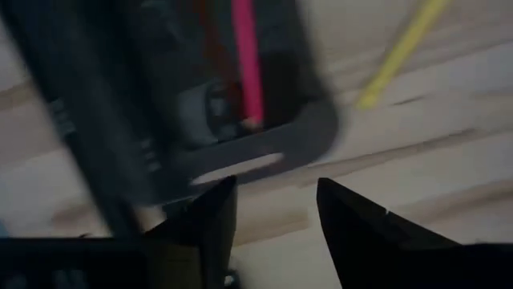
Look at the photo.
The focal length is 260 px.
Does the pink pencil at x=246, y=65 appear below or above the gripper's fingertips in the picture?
above

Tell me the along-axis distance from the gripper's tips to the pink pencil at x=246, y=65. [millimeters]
122 millimeters

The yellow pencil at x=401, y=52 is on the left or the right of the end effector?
right

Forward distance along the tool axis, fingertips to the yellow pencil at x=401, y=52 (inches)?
4.6 inches

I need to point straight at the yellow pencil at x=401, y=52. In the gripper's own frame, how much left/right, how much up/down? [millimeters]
right by 101 millimeters, then up by 56 millimeters

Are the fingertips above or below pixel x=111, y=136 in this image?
below

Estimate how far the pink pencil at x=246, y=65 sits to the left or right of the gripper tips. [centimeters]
left by 2.0 centimeters

